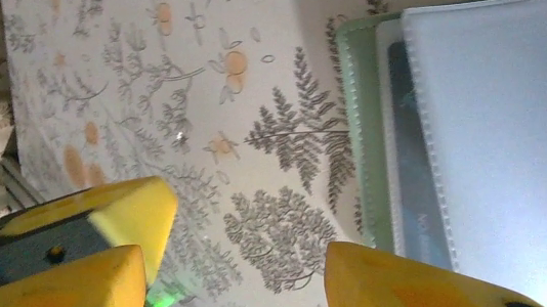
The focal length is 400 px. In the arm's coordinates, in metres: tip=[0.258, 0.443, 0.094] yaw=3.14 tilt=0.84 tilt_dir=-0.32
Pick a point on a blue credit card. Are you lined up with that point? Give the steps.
Blue credit card: pixel (424, 234)
Going straight down, the gripper lands at: (376, 182)
Error right in the picture ≈ 0.019 m
Error up in the picture ≈ -0.011 m
Picture right, in the arm's axes = (cos(yaw), sin(yaw)) = (cos(3.14), sin(3.14)) = (-1.000, 0.002)
Picture up, in the arm's axes = (-sin(yaw), cos(yaw)) = (-0.002, -1.000)
Move = error right · picture right + error up · picture up = 0.019 · (-1.000, 0.002) + (-0.011) · (-0.002, -1.000) = (-0.019, 0.011) m
Target = tip + move = (0.258, 0.443) + (-0.019, 0.011) = (0.239, 0.454) m
Distance to move = √((-0.019)² + 0.011²) = 0.022 m
Lined up (within 0.02 m)? 0.022 ≥ 0.02, so no
